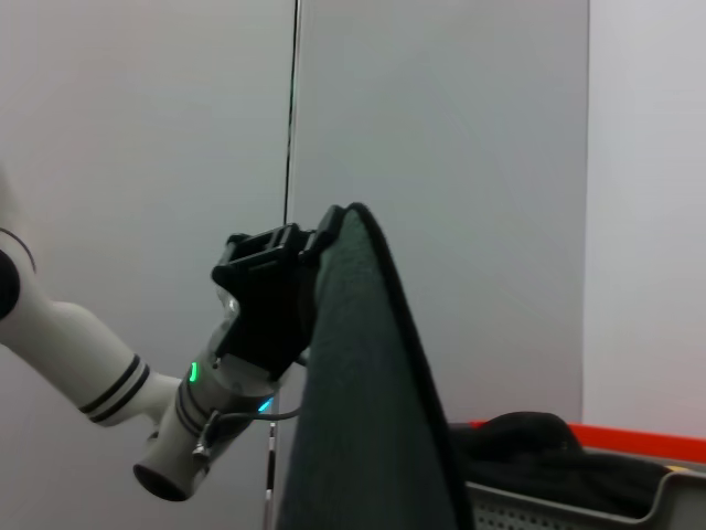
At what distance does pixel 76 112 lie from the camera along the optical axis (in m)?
0.697

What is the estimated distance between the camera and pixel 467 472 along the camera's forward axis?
55.5 cm

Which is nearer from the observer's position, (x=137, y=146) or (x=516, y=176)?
(x=137, y=146)

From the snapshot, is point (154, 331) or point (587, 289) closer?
point (154, 331)

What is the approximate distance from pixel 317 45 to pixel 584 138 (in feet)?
1.199

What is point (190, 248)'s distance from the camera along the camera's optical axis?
724 mm

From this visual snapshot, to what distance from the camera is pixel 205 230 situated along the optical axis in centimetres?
72.9

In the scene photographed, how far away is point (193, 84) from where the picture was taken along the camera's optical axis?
73.3 cm

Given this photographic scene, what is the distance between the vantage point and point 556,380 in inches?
33.02

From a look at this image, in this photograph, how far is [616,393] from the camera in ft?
2.638

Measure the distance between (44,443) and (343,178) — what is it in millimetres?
416

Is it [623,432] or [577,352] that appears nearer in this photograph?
[623,432]

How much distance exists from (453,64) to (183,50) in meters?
0.317

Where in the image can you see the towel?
[364, 410]

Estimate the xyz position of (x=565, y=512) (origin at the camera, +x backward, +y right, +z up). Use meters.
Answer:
(-0.479, 0.145, -0.174)

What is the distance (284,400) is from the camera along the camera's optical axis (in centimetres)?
74.2

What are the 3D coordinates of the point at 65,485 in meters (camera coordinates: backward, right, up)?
(-0.674, -0.294, -0.218)

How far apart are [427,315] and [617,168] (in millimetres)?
300
